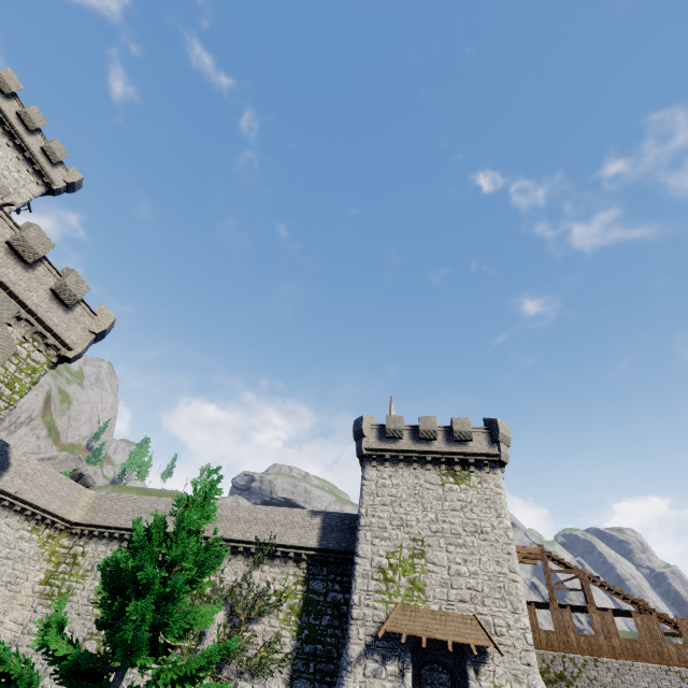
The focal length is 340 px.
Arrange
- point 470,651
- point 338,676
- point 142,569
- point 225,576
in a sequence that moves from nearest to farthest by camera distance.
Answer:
point 142,569
point 470,651
point 338,676
point 225,576

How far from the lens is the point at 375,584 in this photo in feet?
68.3

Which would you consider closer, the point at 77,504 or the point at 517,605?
the point at 517,605

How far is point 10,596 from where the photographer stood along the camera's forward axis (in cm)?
2502

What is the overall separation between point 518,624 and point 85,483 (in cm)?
7644

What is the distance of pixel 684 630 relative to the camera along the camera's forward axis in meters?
18.1

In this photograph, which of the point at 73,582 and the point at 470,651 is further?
the point at 73,582

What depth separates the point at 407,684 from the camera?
1752cm

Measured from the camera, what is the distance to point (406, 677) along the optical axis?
1767cm

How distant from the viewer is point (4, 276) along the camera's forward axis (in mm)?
17562

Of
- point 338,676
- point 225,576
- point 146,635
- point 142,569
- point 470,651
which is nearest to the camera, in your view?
point 146,635

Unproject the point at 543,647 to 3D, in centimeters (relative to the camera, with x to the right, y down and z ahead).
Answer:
(1146, 1745, 1977)

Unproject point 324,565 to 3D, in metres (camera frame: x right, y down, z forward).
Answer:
(-1.42, 15.83, 24.53)

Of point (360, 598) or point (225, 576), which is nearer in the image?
point (360, 598)

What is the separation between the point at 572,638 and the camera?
19562 mm

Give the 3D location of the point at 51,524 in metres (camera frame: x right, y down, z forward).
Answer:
(-23.75, 14.60, 27.89)

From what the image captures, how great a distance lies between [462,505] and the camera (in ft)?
75.8

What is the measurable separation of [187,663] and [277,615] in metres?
19.5

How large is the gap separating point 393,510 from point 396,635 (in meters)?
6.61

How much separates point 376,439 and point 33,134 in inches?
1502

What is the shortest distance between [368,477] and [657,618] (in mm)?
17427

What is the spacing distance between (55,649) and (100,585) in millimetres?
1113

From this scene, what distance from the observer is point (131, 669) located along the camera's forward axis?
22172 millimetres
